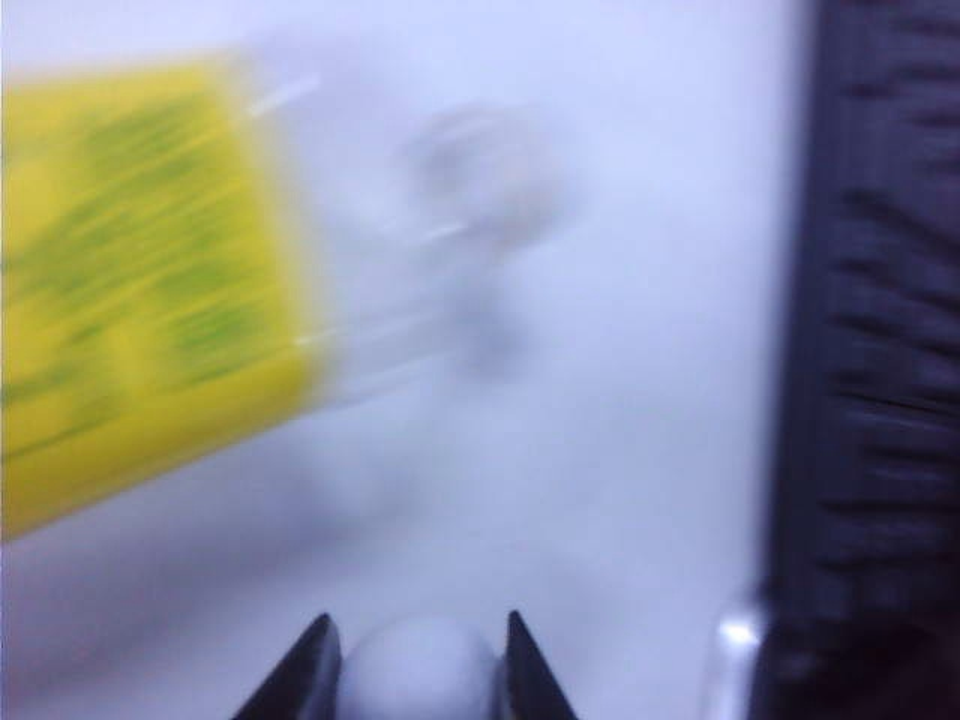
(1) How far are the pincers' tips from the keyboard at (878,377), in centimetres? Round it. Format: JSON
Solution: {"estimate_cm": 20}
